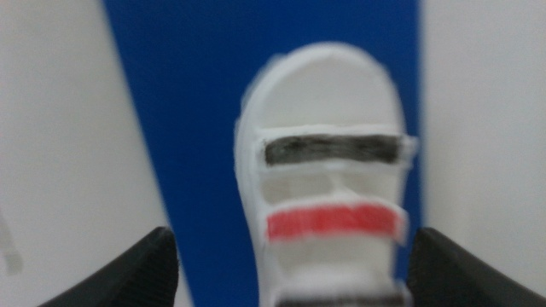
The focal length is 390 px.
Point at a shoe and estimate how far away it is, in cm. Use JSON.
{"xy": [328, 171], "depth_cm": 15.0}
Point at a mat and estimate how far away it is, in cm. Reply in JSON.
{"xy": [188, 102], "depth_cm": 15.6}
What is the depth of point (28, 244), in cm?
16.6
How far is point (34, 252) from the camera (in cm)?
16.7
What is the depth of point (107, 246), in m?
0.170
